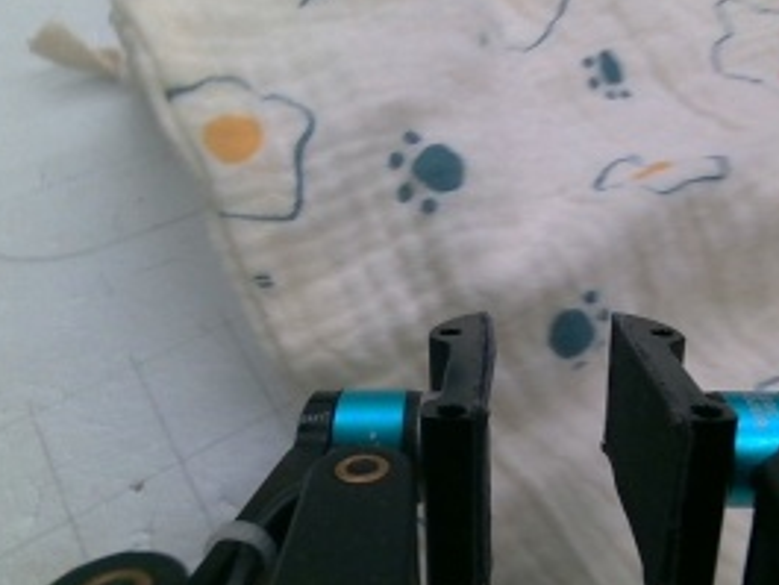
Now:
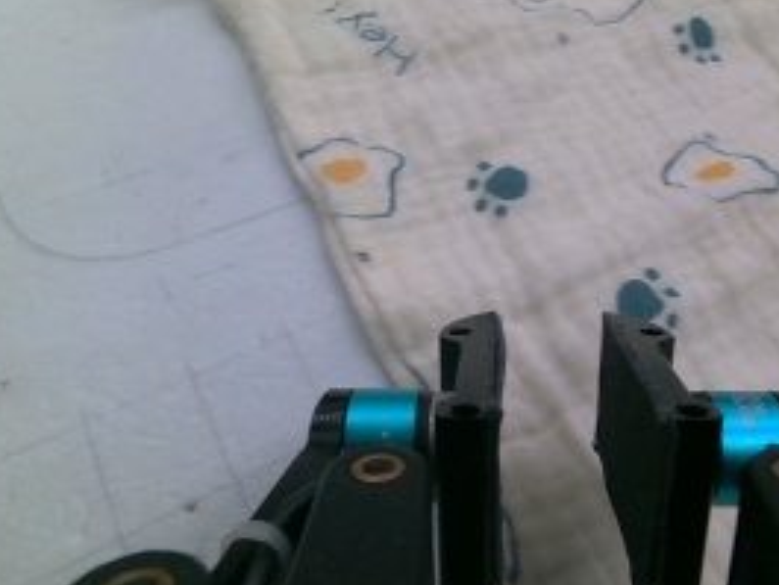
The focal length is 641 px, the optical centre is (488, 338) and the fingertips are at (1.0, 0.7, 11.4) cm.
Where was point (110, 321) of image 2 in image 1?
[53, 318]
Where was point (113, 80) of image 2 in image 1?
[45, 86]
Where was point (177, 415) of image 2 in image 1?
[122, 403]
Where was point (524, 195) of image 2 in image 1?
[457, 188]
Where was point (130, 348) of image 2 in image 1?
[74, 342]
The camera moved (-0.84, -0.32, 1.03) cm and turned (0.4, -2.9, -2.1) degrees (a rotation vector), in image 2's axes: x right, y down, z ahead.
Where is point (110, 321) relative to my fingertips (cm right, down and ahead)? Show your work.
In image 1: (53, 318)
Lens distortion: small
Without the rotation = (53, 318) rotated by (-0.4, 2.9, 2.1) degrees = (100, 308)
Shift in y = 308 - 321 = -13 px
Pixels from centre = 308 - 338 = -30 px
Depth = (focal length × move down - pixels from centre × move ahead) / shift = (641 × (-0.32) - (-30) × 1.03) / (-13) = (-205.12 - (-30.9)) / (-13) = -174.22 / (-13) = 13.4 cm
Right of the camera = (x - centre x) × depth / focal length = (110 - 488) × 13.4 / 641 = -7.9 cm
Down from the camera = (y - centre y) × depth / focal length = (321 - 338) × 13.4 / 641 = -0.4 cm
Offset = (right, down, depth) - fingertips = (-7.9, -0.4, 13.4) - (1.0, 0.7, 11.4) = (-8.9, -1.1, 2.0) cm
Is that point where the fingertips would close? no
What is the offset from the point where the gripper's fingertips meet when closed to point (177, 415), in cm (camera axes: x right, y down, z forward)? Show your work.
In image 1: (122, 403)
Lens distortion: small
Without the rotation = (122, 403) rotated by (-0.4, 2.9, 2.1) degrees = (161, 393)
Shift in y = 393 - 415 = -22 px
Pixels from centre = 393 - 338 = 55 px
Depth = (focal length × move down - pixels from centre × move ahead) / shift = (641 × (-0.32) - 55 × 1.03) / (-22) = (-205.12 - 56.65) / (-22) = -261.77 / (-22) = 11.9 cm
Right of the camera = (x - centre x) × depth / focal length = (177 - 488) × 11.9 / 641 = -5.8 cm
Down from the camera = (y - centre y) × depth / focal length = (415 - 338) × 11.9 / 641 = 1.4 cm
Offset = (right, down, depth) - fingertips = (-5.8, 1.4, 11.9) - (1.0, 0.7, 11.4) = (-6.8, 0.7, 0.5) cm
Is that point where the fingertips would close? no
